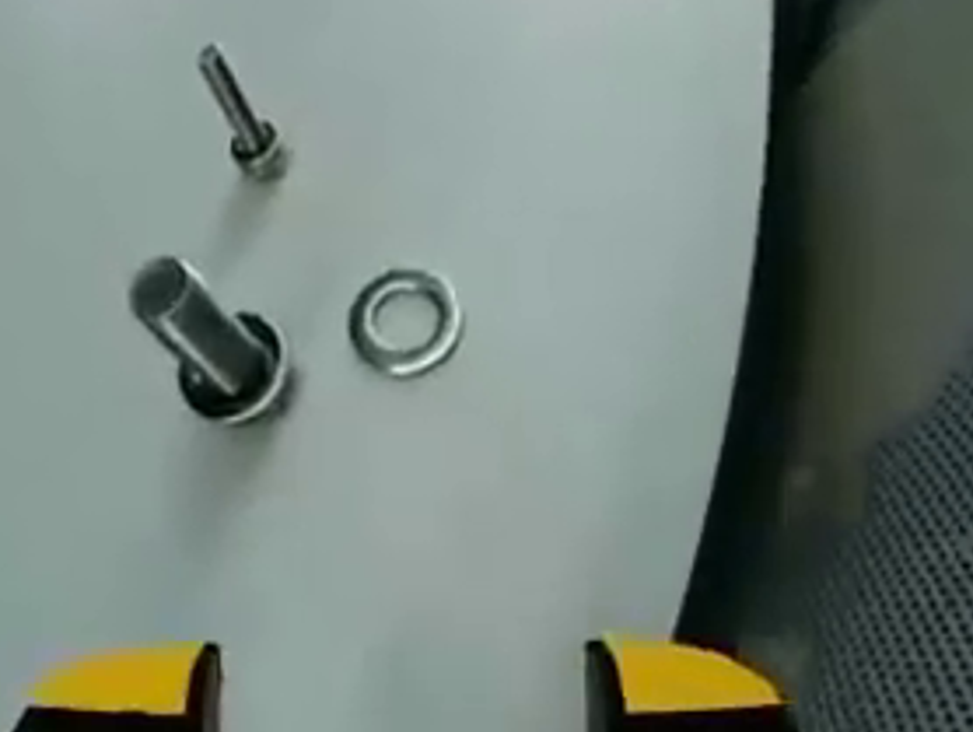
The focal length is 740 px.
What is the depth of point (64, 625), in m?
0.216
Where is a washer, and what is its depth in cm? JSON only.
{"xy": [393, 358], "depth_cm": 23.5}
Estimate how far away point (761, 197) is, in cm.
24.3
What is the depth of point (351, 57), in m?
0.294
